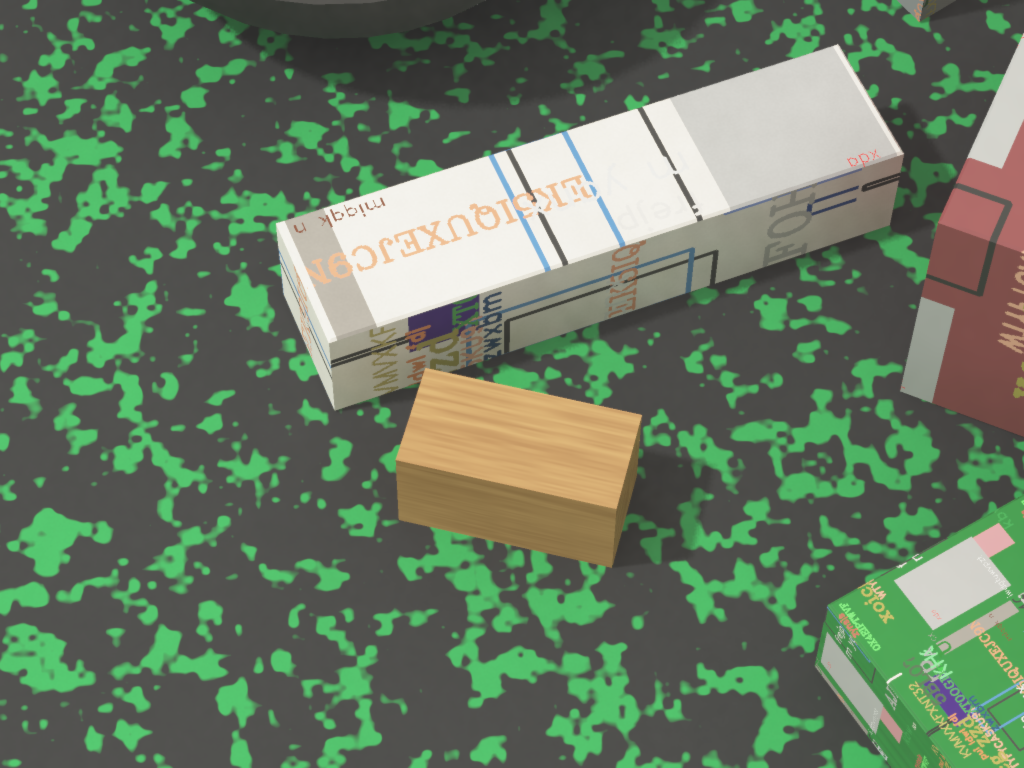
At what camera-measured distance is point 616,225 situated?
82.0 centimetres

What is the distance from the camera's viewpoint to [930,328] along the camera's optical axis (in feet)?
2.633

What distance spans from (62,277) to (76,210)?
0.025 m

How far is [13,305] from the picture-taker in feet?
2.784

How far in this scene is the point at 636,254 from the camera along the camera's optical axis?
824 millimetres

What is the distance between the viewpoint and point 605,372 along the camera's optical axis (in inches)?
32.96

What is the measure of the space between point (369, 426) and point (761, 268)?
0.129 meters

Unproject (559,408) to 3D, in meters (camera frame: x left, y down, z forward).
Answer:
(-0.013, 0.007, 0.792)

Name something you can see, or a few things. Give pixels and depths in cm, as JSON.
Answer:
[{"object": "block", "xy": [518, 467], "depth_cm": 78.1}]

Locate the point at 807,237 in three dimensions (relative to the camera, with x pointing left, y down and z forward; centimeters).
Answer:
(-8.8, -4.4, 85.3)

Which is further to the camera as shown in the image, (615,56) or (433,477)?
(615,56)

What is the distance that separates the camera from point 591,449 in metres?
0.785

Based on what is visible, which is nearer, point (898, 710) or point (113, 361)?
point (898, 710)

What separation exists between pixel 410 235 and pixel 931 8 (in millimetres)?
200

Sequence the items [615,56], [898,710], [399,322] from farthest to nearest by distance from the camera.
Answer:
[615,56] → [399,322] → [898,710]

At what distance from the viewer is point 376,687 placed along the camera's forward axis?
781 millimetres

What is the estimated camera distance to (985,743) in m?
0.733

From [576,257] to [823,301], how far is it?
0.084 metres
